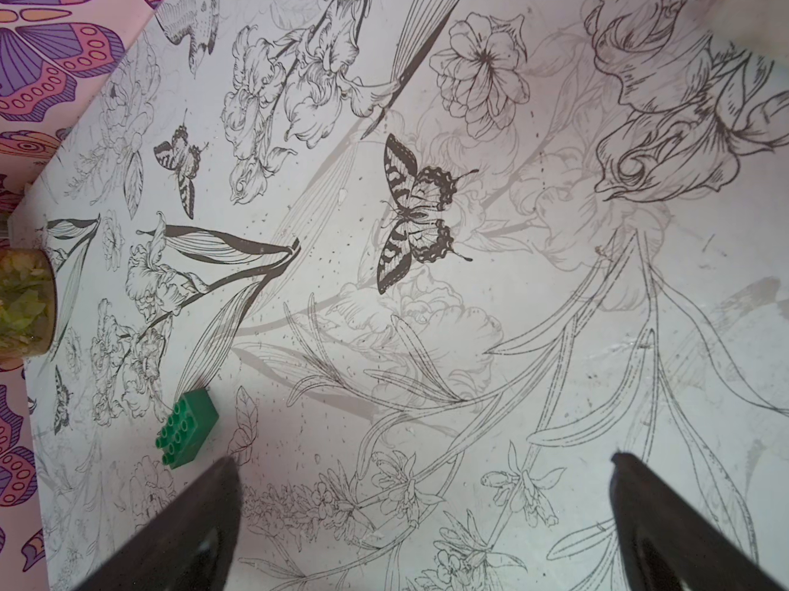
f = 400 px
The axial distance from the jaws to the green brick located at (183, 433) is 17 cm.
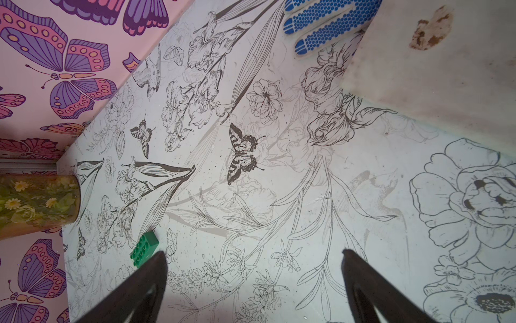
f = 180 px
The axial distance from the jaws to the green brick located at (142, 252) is 17 cm.
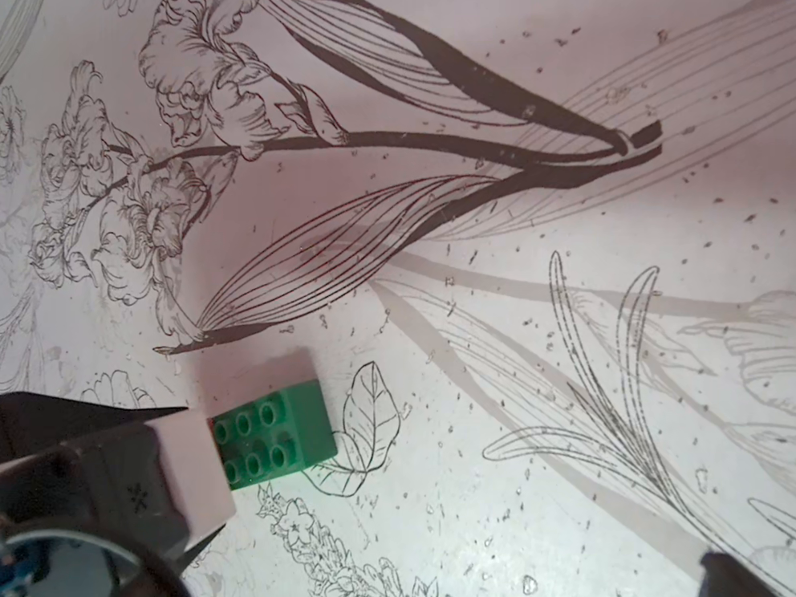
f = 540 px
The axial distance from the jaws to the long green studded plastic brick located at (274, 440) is 11 cm.
